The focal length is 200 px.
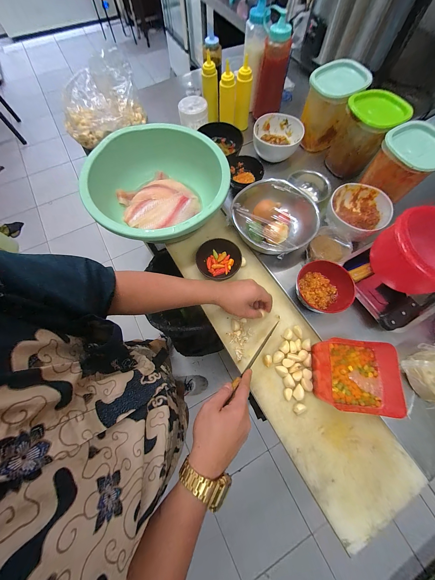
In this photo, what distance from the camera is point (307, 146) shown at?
0.660 meters

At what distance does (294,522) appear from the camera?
101.8 cm

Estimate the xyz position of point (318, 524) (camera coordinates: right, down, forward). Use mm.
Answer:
(494, 1150, 988)

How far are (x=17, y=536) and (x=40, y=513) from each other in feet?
0.048

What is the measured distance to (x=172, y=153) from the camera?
587 millimetres

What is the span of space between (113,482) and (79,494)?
0.041m

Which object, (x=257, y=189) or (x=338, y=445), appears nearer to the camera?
(x=338, y=445)

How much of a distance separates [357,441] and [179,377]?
3.309ft

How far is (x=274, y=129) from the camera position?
2.153 ft

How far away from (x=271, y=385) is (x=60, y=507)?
37.2 centimetres

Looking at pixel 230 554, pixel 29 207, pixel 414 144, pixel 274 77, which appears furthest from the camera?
pixel 29 207

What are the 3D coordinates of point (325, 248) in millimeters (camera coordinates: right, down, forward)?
(281, -109, 525)

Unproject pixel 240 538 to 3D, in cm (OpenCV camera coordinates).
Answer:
(12.0, 127.6, 103.5)

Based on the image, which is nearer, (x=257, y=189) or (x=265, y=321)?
(x=265, y=321)

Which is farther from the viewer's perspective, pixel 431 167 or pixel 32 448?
pixel 431 167

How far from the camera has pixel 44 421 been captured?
184mm

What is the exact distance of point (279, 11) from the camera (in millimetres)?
531

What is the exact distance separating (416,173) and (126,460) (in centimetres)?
76.0

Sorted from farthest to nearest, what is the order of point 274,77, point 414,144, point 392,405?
1. point 274,77
2. point 414,144
3. point 392,405

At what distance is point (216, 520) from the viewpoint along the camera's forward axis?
111.8cm

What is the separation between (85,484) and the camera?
0.191 m

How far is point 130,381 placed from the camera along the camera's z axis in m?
0.308

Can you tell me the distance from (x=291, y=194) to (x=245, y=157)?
0.630 feet
